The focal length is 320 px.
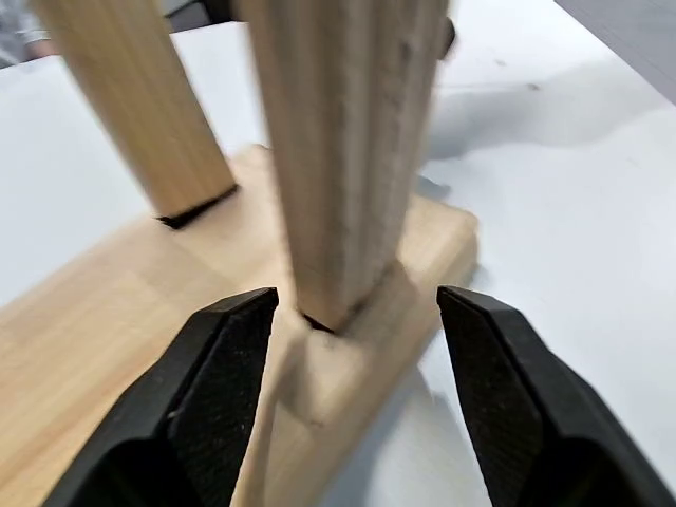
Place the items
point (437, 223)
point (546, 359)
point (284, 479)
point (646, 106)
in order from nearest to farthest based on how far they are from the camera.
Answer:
point (546, 359), point (284, 479), point (437, 223), point (646, 106)

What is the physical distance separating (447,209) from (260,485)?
4.88 inches

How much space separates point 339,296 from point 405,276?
0.103ft

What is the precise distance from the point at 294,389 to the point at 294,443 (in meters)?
0.015

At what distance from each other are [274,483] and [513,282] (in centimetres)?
11.7

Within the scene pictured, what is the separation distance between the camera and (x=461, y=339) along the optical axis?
0.270 feet

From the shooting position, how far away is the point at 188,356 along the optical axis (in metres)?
0.062

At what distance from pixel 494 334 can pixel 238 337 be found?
0.056 m

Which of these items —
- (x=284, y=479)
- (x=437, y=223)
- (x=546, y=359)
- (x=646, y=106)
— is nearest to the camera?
(x=546, y=359)

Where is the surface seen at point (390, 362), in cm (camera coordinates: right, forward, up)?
(1.5, 11.0, -3.1)

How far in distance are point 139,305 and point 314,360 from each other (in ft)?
0.253

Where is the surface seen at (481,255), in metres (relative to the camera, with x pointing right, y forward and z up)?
(0.064, 0.151, 0.009)

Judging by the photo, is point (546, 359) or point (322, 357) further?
point (322, 357)

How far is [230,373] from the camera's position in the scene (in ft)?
0.227

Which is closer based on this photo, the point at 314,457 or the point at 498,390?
the point at 498,390

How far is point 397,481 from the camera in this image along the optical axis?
9.7cm

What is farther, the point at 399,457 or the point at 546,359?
the point at 399,457

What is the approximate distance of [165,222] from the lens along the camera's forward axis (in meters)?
0.162

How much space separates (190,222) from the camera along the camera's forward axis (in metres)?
0.159

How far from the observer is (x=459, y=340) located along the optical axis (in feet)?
0.273

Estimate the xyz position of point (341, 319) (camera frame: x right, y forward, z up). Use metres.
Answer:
(-0.002, 0.111, -0.016)

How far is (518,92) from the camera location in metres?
0.248

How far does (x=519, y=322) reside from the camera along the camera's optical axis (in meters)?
0.068
